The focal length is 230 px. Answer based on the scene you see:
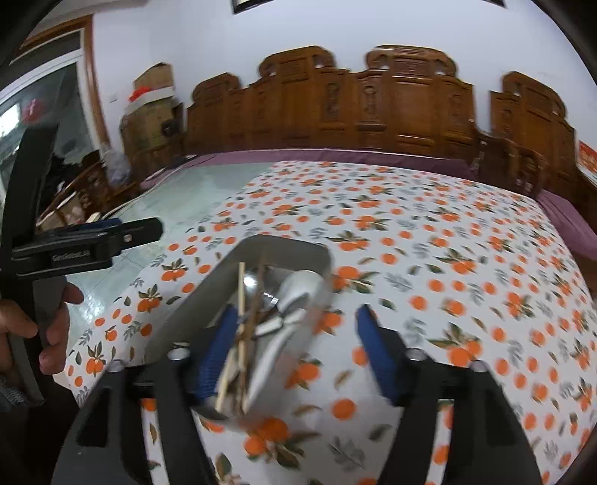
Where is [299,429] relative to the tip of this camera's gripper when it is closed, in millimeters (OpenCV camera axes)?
(1, 115, 23)

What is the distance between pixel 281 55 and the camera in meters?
1.057

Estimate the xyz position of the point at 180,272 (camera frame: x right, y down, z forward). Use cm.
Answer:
(-18.8, 3.3, 33.8)

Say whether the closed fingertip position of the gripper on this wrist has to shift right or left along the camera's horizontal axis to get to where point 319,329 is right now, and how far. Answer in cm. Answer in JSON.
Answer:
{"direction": "right", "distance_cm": 2.3}

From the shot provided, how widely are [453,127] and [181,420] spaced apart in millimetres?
1365

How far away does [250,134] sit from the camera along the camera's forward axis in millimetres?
1416

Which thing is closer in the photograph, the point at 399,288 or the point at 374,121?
the point at 399,288

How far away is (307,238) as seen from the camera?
0.363 metres

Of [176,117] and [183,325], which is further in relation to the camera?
[176,117]

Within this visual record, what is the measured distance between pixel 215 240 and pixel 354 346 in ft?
0.975

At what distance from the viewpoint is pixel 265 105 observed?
1280mm

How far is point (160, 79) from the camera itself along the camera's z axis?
1341 mm

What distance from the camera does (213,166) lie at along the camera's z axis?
32.97 inches

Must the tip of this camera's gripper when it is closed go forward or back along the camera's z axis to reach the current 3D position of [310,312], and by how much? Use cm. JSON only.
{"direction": "forward", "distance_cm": 7.3}

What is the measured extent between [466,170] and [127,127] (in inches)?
94.10

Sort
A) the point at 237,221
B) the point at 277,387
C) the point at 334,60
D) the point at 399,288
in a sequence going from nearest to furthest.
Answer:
the point at 277,387, the point at 399,288, the point at 237,221, the point at 334,60

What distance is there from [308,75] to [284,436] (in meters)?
1.532

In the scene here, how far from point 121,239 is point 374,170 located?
1.953ft

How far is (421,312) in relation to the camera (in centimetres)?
22.7

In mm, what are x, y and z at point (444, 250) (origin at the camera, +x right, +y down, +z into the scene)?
(225, -3, 299)

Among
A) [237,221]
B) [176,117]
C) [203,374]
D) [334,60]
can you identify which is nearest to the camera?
[203,374]

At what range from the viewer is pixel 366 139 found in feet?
3.645

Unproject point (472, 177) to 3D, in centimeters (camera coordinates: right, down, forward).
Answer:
(77.9, -33.0, 76.3)

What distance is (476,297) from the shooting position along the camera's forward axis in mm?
223

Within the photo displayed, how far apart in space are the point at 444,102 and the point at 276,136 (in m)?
1.038

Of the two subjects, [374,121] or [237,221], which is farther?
[374,121]

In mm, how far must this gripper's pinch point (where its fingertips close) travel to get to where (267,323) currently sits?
114
